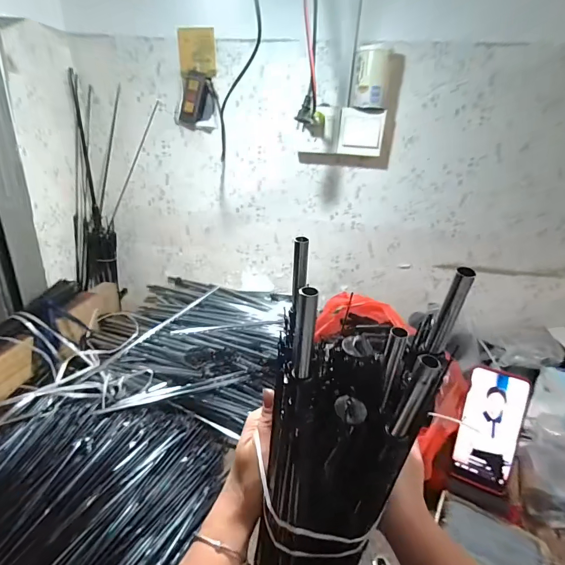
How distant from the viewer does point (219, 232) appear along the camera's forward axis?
882 mm

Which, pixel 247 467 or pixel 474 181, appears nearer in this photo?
pixel 247 467

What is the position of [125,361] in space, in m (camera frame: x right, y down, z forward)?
(-0.309, 0.155, 0.700)

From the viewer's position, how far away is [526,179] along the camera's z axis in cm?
75.2

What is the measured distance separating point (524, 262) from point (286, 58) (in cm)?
69.6

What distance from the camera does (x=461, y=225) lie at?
79.5cm

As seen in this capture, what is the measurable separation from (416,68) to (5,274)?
0.894 m

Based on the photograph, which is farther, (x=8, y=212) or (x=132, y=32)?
(x=132, y=32)

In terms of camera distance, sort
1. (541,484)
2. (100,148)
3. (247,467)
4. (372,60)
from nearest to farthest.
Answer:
(247,467), (541,484), (372,60), (100,148)

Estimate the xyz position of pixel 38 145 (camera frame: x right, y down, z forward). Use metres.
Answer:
(-0.485, -0.272, 0.704)

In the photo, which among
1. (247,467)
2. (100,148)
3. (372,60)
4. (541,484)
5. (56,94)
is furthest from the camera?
(100,148)

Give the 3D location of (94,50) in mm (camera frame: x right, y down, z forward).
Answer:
(-402, -496, 758)

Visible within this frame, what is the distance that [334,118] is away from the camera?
707mm

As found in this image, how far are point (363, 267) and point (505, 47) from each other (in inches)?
19.55

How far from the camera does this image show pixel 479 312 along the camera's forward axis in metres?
0.878

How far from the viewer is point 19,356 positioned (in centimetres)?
63.6

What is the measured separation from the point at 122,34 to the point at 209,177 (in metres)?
0.332

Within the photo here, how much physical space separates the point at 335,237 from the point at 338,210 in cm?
6.5

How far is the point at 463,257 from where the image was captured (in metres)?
0.818

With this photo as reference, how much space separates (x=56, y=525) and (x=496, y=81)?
3.301 ft

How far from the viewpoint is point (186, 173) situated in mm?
830

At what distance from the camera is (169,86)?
0.764m

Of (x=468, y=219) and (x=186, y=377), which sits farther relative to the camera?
(x=468, y=219)
